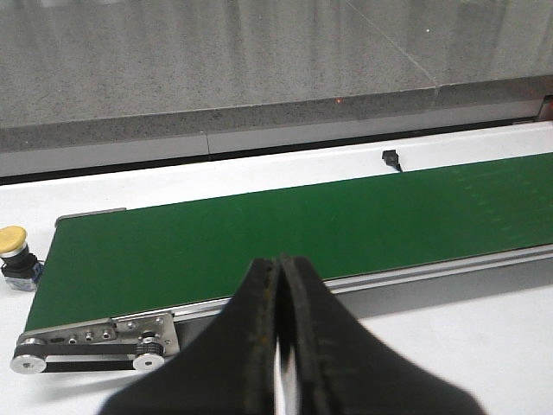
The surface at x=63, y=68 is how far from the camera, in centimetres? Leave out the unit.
76.2
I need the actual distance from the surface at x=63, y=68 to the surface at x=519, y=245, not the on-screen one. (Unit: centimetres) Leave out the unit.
75.9
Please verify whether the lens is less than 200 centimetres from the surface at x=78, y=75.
Yes
